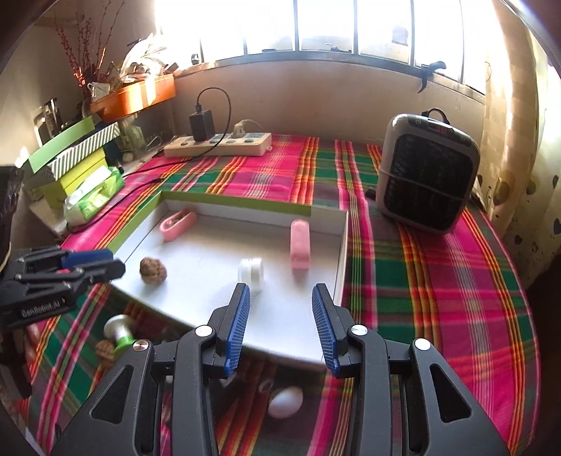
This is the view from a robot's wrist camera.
The distance between the camera and the spot at pixel (x=332, y=379) comes out to 0.129 m.
The distance from the spot at pixel (x=374, y=65) to the spot at pixel (x=332, y=379) is 0.564 m.
In this photo, of the spot at pixel (x=218, y=381) and the spot at pixel (x=220, y=282), the one closer to the camera is the spot at pixel (x=218, y=381).
Between the spot at pixel (x=364, y=206) and the spot at pixel (x=374, y=65), the one that lies farther from the camera is the spot at pixel (x=374, y=65).
Measured from the camera, the spot at pixel (x=427, y=189) is 0.191 m away.
The camera depth at the spot at pixel (x=224, y=303) is 0.179 m.
In the real scene, the spot at pixel (x=364, y=206) and the spot at pixel (x=218, y=381) are separated by 0.257 m, point to point.
